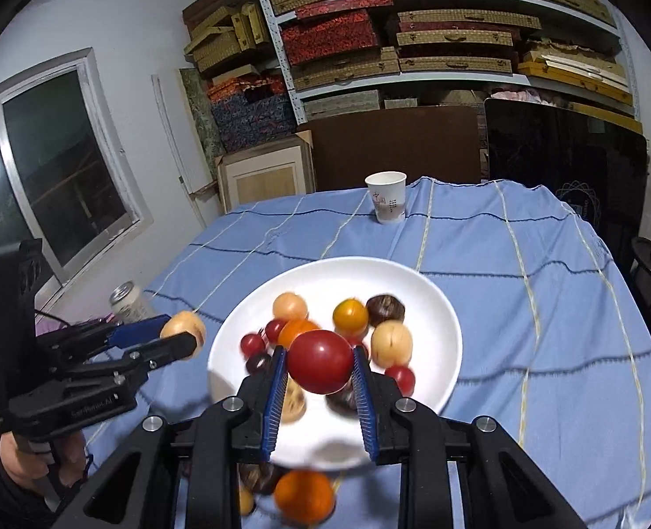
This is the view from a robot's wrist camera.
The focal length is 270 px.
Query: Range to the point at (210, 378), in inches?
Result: About 9.3 inches from the camera.
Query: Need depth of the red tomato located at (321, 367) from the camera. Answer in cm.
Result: Its depth is about 10.5 centimeters.
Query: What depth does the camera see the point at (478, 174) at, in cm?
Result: 108.0 centimeters or so.
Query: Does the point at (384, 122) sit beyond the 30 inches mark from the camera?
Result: yes
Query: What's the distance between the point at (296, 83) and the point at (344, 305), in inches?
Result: roughly 52.5 inches
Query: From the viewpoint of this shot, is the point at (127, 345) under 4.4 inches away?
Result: no
